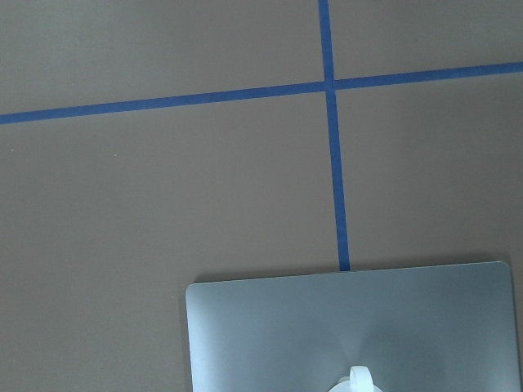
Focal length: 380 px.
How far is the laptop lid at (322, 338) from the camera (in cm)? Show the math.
Actual span ≈ 30.4 cm
Opposite edges: (189, 347), (515, 326)
Span in the image = sqrt((515 - 189)^2 + (347 - 326)^2) = 327 px
Depth = focal length * actual span / span in the image = 380 * 30.4 / 327 = 35.3 cm
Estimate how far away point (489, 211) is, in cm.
35.6
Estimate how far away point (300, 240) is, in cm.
37.0
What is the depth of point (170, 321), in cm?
37.9
